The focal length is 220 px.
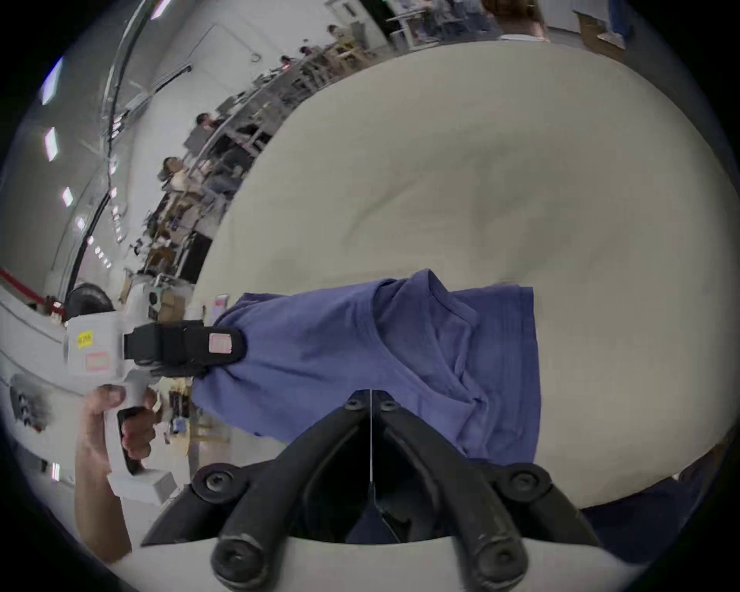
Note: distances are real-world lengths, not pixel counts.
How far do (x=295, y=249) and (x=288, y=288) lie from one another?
7.4cm

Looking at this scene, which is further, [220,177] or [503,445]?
[220,177]

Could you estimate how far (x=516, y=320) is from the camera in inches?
6.67

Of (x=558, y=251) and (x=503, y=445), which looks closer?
(x=503, y=445)

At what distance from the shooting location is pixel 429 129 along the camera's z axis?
317 millimetres

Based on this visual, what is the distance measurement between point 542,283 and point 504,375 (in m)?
0.10

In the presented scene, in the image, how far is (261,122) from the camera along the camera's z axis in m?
1.17

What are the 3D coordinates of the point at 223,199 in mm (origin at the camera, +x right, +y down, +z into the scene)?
(-1565, -1030, 1854)

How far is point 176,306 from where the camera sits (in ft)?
6.64

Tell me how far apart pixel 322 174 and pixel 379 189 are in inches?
7.18

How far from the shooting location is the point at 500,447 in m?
0.14

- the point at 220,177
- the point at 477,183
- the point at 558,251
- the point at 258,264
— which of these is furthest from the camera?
the point at 220,177

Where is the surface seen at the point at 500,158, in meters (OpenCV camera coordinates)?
(0.182, -0.193, 0.232)

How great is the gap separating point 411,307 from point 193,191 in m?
2.65

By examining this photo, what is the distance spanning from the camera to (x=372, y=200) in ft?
1.03

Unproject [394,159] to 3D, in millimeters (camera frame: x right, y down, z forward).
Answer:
(42, -234, 326)

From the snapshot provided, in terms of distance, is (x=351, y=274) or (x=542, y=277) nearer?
(x=542, y=277)

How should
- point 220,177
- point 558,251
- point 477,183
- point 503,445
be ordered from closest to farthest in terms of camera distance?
1. point 503,445
2. point 558,251
3. point 477,183
4. point 220,177

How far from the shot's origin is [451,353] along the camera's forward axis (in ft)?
0.59

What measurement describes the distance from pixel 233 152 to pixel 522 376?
2.73 m

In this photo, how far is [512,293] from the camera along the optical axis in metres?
0.18

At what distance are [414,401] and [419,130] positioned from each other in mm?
433

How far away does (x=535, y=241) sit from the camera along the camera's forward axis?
18.4 centimetres
